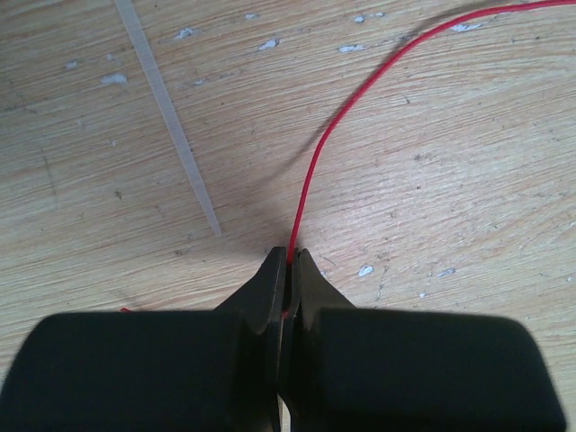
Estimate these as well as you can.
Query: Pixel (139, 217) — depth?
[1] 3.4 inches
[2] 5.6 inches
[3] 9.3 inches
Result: 2
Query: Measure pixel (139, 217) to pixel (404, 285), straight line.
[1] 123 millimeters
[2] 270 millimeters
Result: 1
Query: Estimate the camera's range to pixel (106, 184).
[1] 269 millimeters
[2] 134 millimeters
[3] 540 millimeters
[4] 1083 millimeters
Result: 2
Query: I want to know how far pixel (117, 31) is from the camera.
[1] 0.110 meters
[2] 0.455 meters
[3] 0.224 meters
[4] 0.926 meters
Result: 1
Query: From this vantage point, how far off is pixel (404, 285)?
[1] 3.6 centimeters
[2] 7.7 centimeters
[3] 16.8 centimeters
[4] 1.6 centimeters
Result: 3
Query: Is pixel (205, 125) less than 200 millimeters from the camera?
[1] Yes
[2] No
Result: 1
